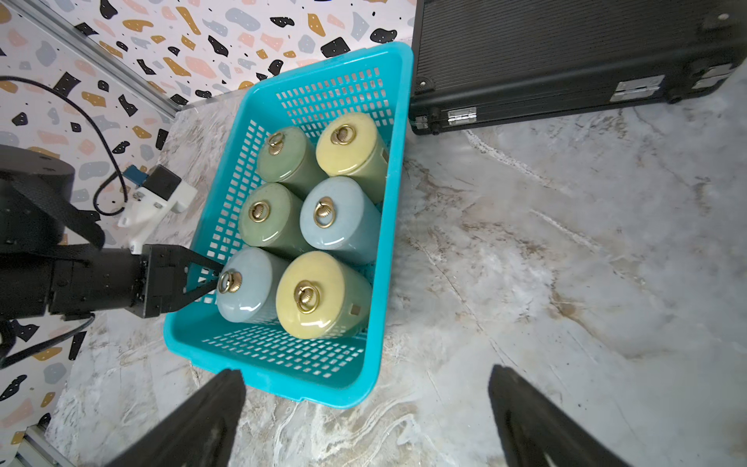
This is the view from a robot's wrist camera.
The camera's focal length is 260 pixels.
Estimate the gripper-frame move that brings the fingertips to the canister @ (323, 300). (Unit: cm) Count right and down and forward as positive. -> (-4.3, 7.2, 12.6)
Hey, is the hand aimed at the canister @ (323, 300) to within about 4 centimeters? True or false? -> False.
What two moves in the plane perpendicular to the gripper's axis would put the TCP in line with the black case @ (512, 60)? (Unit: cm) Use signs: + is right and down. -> (15.4, -11.6)
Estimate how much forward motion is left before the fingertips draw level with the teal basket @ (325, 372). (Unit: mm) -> 88
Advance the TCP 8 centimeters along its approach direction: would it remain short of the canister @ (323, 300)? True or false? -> True.
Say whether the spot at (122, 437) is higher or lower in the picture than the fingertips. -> Lower.
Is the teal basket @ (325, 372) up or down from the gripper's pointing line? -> down
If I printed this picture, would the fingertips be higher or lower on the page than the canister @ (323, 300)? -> Lower.
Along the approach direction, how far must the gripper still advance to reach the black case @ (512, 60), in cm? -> 27.1
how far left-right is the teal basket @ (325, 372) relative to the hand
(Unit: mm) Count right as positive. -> -38
